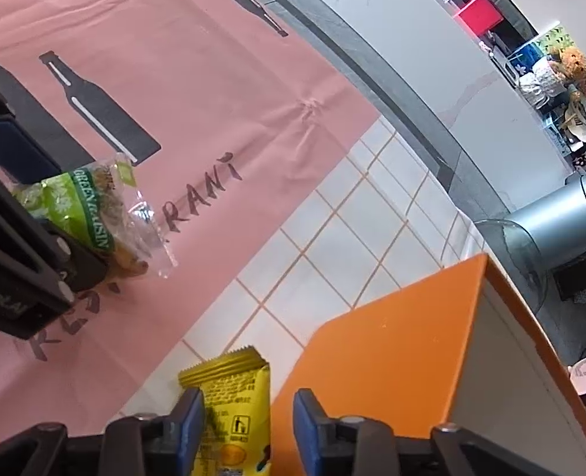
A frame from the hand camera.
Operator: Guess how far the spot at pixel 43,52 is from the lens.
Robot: 22.3 centimeters
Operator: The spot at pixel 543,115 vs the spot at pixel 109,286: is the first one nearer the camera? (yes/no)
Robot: no
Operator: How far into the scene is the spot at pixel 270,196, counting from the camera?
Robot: 27.5 centimeters
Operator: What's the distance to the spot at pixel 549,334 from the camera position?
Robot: 142.1 centimeters
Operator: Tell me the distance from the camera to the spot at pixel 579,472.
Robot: 22.3 centimeters
